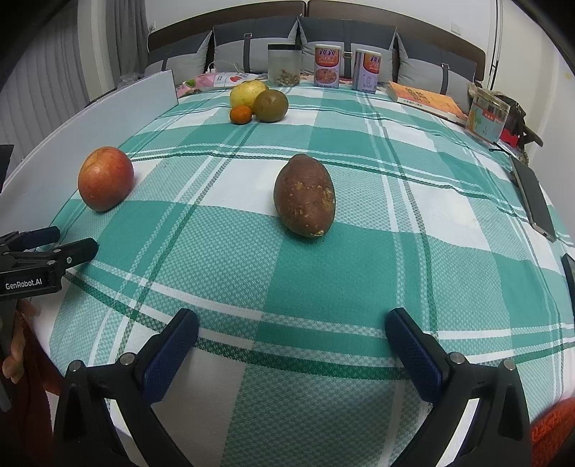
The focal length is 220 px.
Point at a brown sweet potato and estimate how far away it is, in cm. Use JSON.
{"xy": [304, 195], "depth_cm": 12.1}
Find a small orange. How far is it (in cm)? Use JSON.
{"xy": [241, 115], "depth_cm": 25.7}
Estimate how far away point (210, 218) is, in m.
0.15
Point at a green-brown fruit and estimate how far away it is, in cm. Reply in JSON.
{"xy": [270, 105], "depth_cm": 24.6}
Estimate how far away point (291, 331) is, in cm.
10.5
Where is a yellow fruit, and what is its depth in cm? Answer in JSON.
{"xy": [248, 92], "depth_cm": 26.0}
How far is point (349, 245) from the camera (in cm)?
13.9
